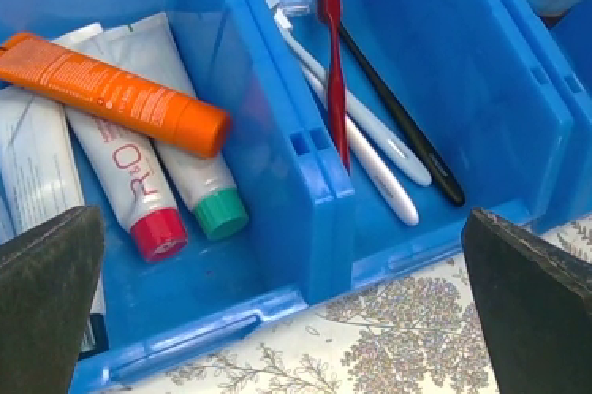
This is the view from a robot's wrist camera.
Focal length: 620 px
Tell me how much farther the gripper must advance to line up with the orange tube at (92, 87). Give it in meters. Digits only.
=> 0.165
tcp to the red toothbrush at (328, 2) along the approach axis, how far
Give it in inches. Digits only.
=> 10.8
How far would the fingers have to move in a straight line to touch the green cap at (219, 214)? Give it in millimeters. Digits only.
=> 204
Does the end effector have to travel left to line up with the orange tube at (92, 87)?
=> yes
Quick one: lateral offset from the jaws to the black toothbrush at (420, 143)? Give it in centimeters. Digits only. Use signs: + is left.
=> -9.0
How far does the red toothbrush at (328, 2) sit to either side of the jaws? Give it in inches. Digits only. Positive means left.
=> -1.0
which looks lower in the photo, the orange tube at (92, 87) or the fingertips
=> the fingertips
